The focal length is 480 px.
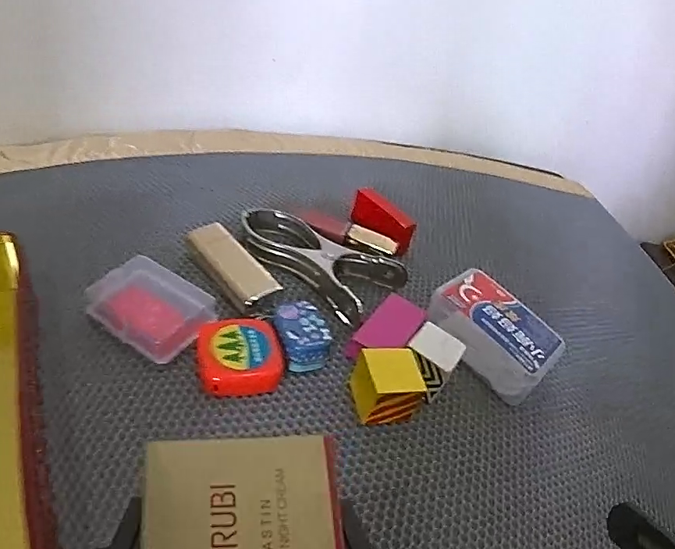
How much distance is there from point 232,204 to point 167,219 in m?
0.06

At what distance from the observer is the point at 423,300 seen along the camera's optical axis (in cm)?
37.8

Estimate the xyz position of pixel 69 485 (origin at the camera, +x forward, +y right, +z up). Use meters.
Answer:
(0.195, -0.132, -0.102)

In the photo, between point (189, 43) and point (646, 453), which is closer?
point (646, 453)

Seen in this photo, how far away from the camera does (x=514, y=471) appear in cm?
27.3

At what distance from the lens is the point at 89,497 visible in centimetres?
19.4

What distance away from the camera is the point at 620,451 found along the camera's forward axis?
0.31 m

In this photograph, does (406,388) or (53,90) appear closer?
(406,388)

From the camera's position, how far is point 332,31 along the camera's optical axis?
1.687 feet

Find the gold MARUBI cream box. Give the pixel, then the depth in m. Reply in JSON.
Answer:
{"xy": [239, 537], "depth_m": 0.079}

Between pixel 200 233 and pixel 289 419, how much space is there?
160mm

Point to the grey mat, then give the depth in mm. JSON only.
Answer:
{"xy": [520, 468], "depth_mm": 276}

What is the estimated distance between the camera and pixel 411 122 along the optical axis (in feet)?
2.05

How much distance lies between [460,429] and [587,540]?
0.12 meters

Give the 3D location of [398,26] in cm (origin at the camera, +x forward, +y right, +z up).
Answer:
(53.0, 8.6, 30.3)

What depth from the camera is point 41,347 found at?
25.8 centimetres

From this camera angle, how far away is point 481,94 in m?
0.62

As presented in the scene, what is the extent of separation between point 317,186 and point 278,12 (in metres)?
0.21

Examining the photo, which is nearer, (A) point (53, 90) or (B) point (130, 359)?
(B) point (130, 359)
